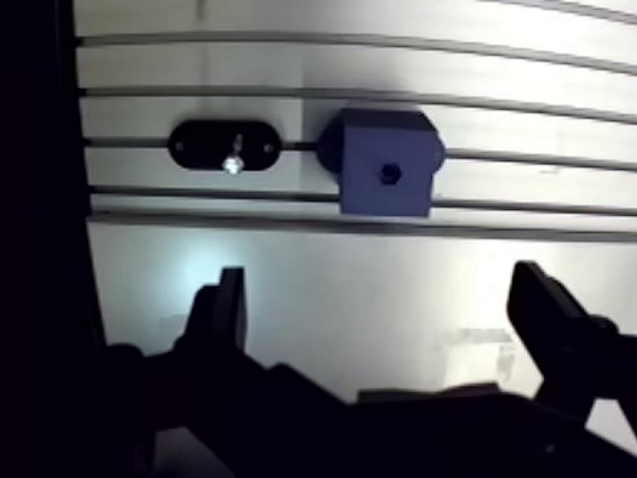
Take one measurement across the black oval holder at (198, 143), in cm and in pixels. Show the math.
Actual size ≈ 10.6 cm
Opposite edges: (166, 145), (282, 145)
Size in the image = 282 − 166 = 116 px
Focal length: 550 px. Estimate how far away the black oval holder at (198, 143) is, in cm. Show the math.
Distance from the camera = focal length × actual size ÷ size in the image = 550 × 10.6 ÷ 116 = 50.3 cm
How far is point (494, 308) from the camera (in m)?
0.546
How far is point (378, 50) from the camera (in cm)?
46.3
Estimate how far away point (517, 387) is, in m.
0.581
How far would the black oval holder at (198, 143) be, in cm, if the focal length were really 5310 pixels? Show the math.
Distance from the camera = focal length × actual size ÷ size in the image = 5310 × 10.6 ÷ 116 = 485.2 cm
